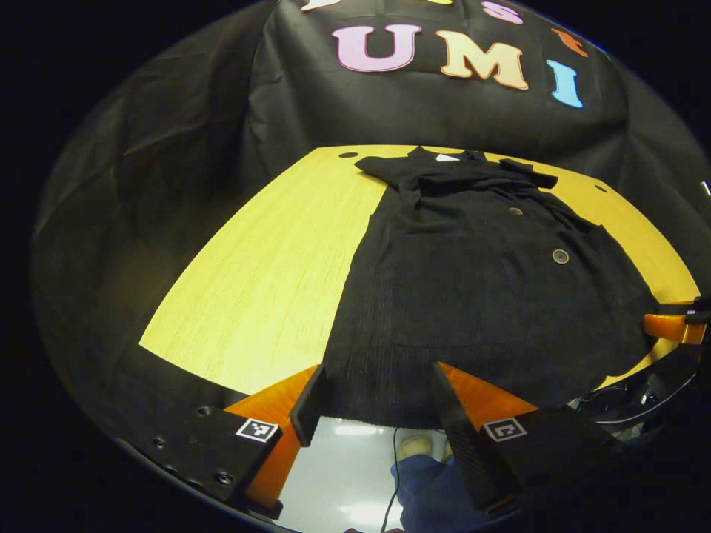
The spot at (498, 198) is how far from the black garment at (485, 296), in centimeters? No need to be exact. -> 21 centimeters
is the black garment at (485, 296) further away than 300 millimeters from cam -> nope
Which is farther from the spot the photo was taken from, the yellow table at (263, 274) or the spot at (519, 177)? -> the spot at (519, 177)
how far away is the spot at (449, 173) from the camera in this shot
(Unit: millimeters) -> 309 millimeters
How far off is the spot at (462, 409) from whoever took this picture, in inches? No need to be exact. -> 3 inches
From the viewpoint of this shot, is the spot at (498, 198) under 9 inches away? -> nope
